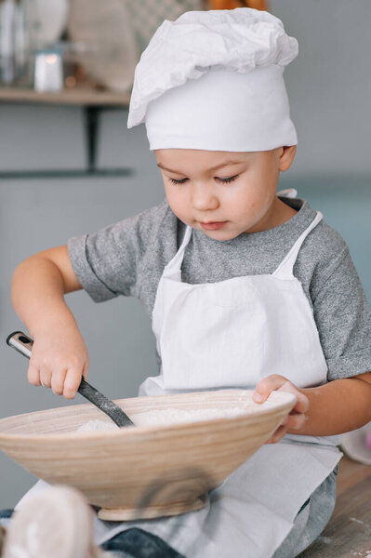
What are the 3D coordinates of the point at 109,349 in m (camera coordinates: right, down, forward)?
(-0.21, 0.19, 1.94)

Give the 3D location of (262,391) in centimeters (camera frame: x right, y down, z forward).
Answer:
(8, 12, 77)

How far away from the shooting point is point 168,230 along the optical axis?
3.66 feet

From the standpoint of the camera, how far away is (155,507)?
706 mm

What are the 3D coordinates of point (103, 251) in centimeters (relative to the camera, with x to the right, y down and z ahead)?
(-13, -4, 115)

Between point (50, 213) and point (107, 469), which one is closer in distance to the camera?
point (107, 469)

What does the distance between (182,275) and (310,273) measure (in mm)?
201

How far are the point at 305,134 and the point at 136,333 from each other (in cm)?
76

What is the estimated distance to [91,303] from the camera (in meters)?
1.89

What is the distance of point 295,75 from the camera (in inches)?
80.7

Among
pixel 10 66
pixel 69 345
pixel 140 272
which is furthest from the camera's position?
pixel 10 66

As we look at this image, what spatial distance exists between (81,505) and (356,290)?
68 centimetres

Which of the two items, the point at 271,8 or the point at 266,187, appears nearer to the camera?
the point at 266,187

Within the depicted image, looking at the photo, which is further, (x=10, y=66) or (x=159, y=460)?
(x=10, y=66)

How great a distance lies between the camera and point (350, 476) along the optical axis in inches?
50.2

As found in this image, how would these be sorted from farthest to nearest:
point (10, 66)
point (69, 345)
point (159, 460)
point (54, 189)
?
point (54, 189), point (10, 66), point (69, 345), point (159, 460)

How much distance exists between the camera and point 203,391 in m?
0.92

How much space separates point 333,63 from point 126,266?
1.14 m

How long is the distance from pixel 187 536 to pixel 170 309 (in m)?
0.38

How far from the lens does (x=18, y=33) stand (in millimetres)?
1495

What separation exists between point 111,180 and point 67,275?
0.80m

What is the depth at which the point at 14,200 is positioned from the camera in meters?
1.71

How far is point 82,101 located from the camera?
64.5 inches
